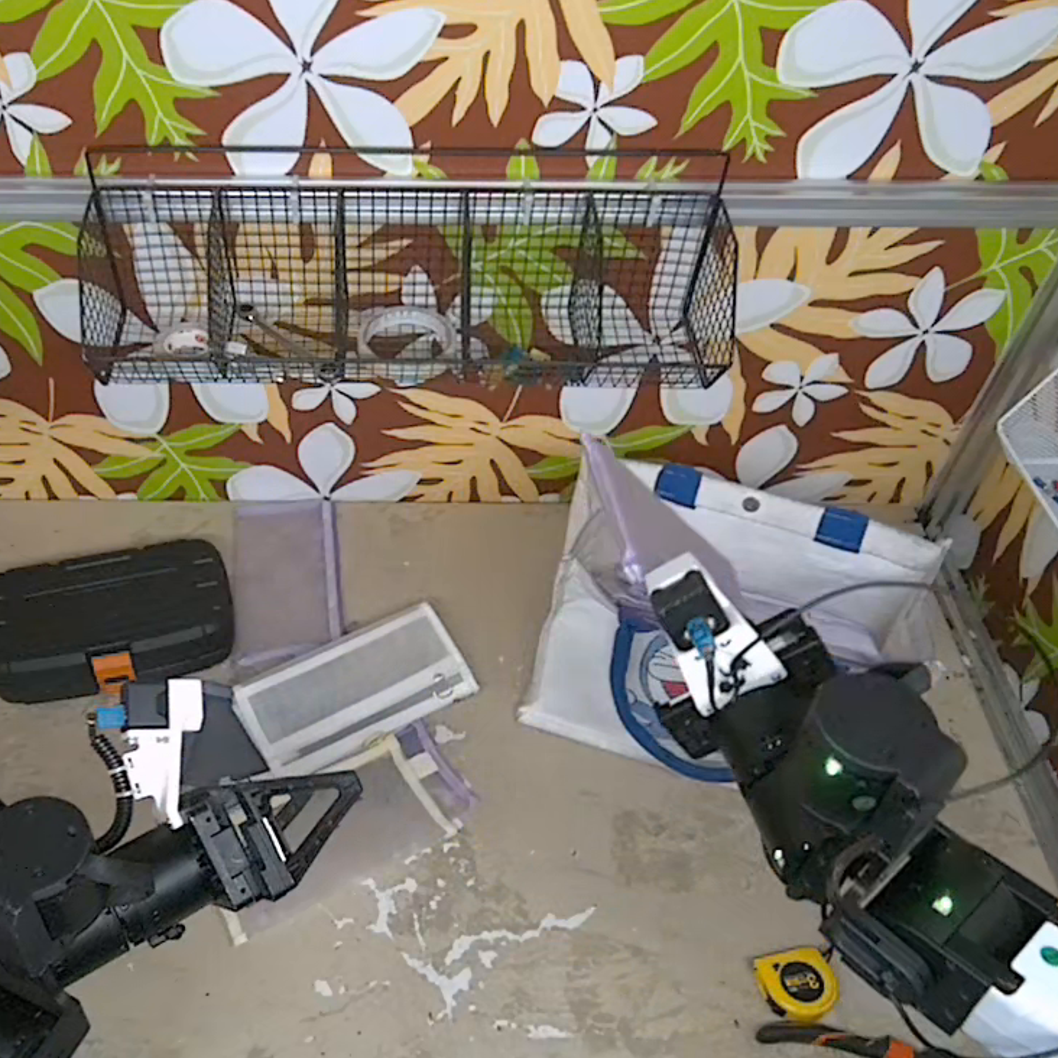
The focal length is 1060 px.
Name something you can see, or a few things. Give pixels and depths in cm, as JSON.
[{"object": "black plastic tool case", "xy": [116, 620], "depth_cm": 107.1}, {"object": "yellow tape measure", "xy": [786, 992], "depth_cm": 85.4}]
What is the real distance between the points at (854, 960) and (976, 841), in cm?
54.4
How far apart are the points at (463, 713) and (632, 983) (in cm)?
29.9
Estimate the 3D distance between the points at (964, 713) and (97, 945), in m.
0.888
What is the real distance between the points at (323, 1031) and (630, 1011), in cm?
25.6
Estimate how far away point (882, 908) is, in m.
0.526
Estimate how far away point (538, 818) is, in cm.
98.9
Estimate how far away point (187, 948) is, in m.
0.912
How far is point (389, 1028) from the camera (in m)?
0.868
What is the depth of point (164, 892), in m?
0.610
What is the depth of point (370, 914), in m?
0.930
